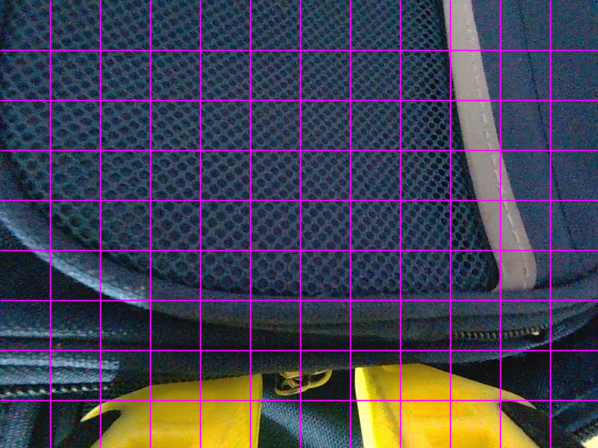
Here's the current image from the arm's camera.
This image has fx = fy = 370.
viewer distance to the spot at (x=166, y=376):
7.5 centimeters
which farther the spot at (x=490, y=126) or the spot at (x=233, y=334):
the spot at (x=490, y=126)
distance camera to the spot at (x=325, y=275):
8.1 centimeters
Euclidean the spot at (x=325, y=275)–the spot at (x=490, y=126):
6.2 centimeters
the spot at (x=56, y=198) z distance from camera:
7.0 centimeters
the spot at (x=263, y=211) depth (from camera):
8.3 centimeters
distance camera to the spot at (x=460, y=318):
8.3 centimeters
